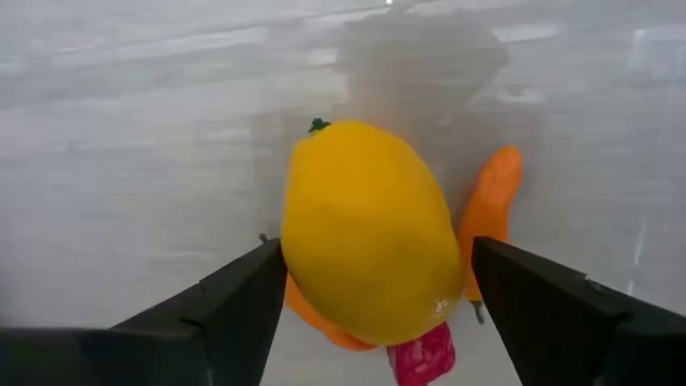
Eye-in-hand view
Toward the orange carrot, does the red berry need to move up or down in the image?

up

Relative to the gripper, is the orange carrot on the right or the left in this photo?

right

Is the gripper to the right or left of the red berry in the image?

left

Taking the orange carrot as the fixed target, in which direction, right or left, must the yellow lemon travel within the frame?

right

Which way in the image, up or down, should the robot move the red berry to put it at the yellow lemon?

up

